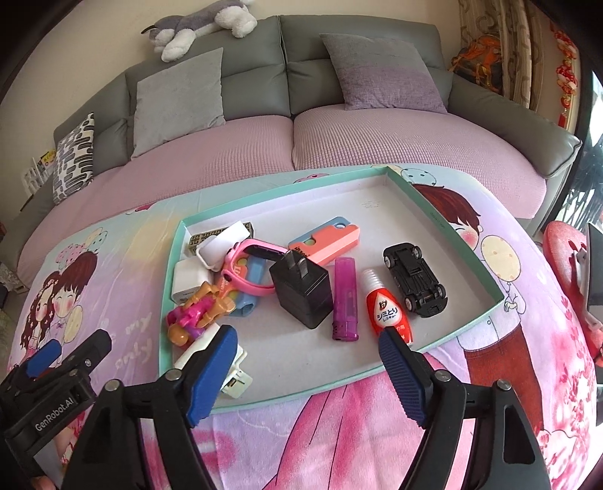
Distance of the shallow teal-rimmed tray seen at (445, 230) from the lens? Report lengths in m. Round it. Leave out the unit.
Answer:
0.21
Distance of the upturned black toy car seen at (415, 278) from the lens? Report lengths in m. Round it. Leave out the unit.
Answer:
0.18
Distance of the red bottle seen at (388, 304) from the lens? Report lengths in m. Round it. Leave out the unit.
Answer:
0.17
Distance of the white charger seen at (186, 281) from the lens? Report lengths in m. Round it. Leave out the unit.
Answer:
0.20
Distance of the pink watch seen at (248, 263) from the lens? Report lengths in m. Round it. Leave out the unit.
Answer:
0.21
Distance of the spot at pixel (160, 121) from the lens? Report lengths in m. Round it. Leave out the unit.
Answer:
0.59
